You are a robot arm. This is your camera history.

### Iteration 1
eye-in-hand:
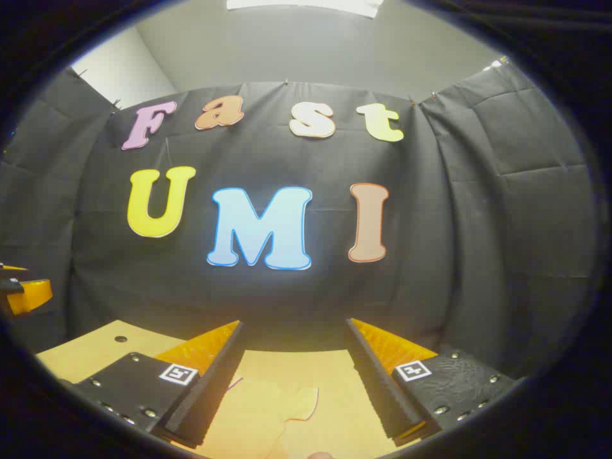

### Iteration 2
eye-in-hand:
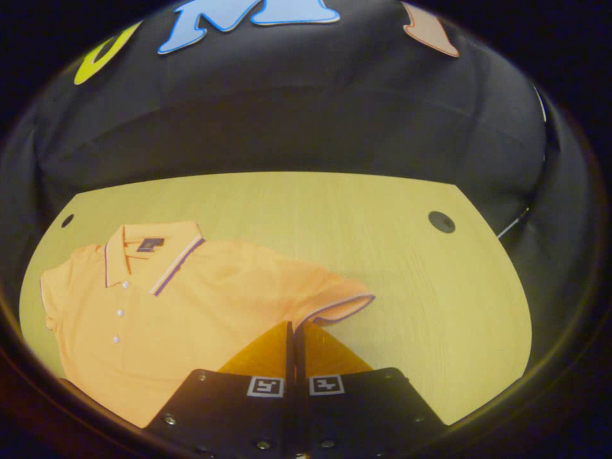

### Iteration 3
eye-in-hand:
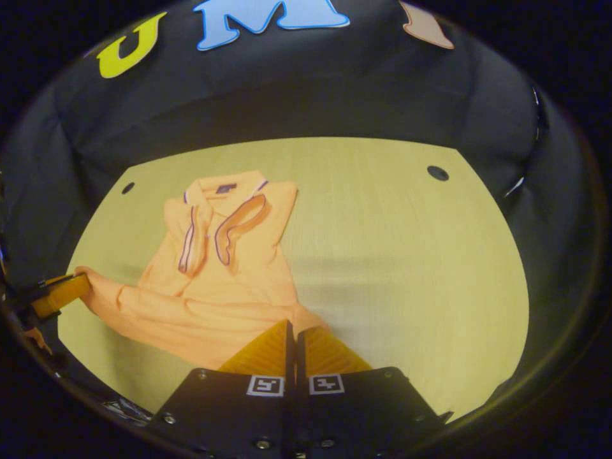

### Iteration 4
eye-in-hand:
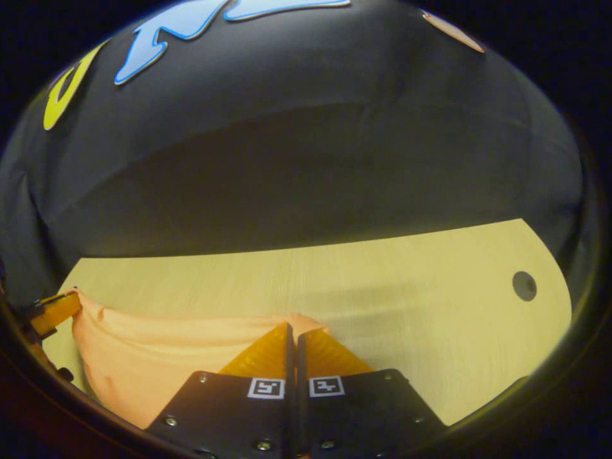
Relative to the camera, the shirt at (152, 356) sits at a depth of 14 cm.
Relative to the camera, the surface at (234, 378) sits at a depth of 6 cm.
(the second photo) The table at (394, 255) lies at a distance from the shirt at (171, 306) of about 28 cm.
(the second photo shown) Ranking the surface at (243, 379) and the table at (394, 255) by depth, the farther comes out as the table at (394, 255).
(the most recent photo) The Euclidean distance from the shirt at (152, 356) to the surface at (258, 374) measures 19 cm.
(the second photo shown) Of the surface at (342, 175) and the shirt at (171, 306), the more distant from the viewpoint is the surface at (342, 175).
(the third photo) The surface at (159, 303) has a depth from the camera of 22 cm.
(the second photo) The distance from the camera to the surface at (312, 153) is 38 cm.
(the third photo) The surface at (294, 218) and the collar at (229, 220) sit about 10 cm from each other.
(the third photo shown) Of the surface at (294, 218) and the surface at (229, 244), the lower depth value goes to the surface at (229, 244).
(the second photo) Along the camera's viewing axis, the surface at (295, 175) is 39 cm out.
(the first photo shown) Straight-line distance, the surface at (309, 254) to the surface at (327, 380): 48 cm.
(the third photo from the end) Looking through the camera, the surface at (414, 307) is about 19 cm away.
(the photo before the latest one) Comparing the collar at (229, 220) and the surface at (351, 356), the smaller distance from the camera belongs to the surface at (351, 356).
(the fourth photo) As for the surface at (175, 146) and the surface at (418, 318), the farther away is the surface at (175, 146).
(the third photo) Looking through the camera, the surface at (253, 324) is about 21 cm away.
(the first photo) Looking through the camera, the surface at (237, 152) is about 78 cm away.
